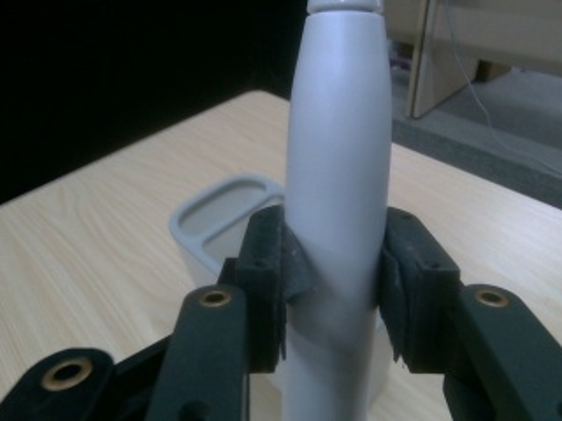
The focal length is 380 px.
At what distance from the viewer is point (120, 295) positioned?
13.75 inches

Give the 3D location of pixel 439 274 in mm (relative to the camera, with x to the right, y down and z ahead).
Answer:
(30, 12, 71)

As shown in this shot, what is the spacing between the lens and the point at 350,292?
0.291 ft

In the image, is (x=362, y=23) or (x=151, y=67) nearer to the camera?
(x=362, y=23)

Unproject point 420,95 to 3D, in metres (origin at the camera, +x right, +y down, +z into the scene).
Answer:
(0.620, -0.510, 1.666)

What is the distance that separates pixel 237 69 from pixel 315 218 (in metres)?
1.08

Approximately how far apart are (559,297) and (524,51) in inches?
53.24

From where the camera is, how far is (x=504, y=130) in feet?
5.41

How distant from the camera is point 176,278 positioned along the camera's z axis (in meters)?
0.36

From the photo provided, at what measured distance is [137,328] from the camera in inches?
12.68

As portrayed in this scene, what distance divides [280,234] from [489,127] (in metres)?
1.89

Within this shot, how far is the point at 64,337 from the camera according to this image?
0.32 metres

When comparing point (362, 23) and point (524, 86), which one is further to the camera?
point (524, 86)

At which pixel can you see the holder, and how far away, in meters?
[223, 214], 0.272 meters

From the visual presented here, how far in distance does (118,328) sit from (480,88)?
7.030ft

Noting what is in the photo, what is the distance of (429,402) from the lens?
257 mm

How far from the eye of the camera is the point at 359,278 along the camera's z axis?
0.09 meters

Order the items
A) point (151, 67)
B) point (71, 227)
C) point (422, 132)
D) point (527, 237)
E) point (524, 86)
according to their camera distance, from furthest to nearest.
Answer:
point (524, 86)
point (422, 132)
point (151, 67)
point (71, 227)
point (527, 237)
